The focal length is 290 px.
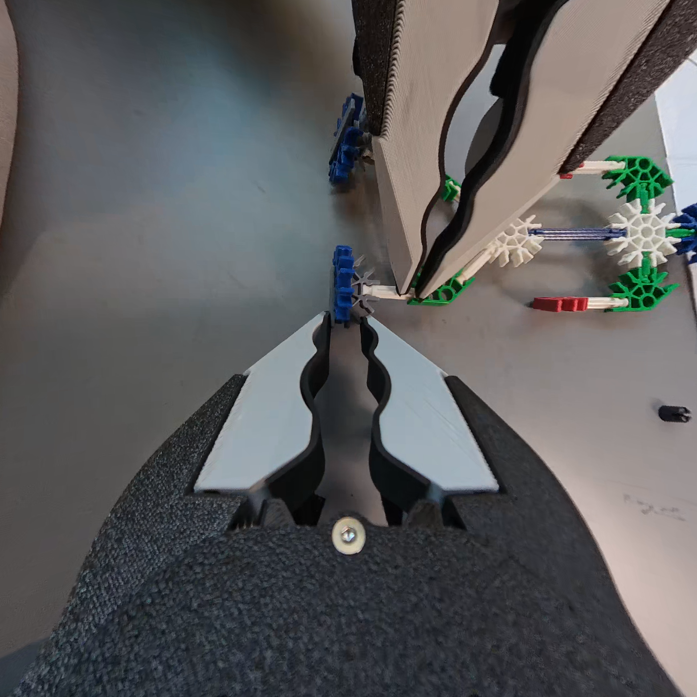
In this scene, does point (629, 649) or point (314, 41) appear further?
point (314, 41)

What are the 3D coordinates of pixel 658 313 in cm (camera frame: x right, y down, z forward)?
(18.5, -2.1, 17.5)

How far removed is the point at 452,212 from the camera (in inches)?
6.76

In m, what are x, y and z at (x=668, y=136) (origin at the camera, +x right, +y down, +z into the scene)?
(0.211, -0.139, 0.192)

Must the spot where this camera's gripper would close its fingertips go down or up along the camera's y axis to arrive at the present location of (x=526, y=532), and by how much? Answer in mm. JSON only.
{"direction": "down", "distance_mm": 50}

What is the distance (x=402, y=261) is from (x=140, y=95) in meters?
0.177

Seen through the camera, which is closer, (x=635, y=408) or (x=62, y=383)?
(x=62, y=383)

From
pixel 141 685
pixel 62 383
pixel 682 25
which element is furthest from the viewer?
pixel 62 383

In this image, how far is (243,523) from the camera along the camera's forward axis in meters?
0.061

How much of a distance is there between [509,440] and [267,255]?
5.51 inches

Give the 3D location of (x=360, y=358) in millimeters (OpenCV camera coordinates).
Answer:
(6, 5, 155)

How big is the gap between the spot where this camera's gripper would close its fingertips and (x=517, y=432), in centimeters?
10.9

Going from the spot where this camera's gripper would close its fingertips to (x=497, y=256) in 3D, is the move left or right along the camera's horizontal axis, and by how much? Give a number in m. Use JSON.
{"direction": "right", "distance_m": 0.080}

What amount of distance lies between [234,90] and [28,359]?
0.179 metres

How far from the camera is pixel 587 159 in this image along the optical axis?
0.184m

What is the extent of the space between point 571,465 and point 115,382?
239 millimetres

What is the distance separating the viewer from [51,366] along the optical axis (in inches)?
5.52

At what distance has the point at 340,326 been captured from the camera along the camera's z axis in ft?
0.514

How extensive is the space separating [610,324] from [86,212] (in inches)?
11.61

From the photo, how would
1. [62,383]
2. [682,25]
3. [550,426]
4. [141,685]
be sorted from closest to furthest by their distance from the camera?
[141,685] → [682,25] → [62,383] → [550,426]

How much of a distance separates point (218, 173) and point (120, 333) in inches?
3.91

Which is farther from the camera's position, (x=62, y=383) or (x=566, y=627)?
(x=62, y=383)

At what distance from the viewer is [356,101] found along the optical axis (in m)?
0.145

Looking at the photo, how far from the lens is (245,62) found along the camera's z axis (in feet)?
0.561

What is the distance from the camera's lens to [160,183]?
0.157m

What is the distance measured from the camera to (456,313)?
0.164 m

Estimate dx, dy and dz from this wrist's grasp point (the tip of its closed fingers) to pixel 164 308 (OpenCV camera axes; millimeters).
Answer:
(-94, -6, -4)
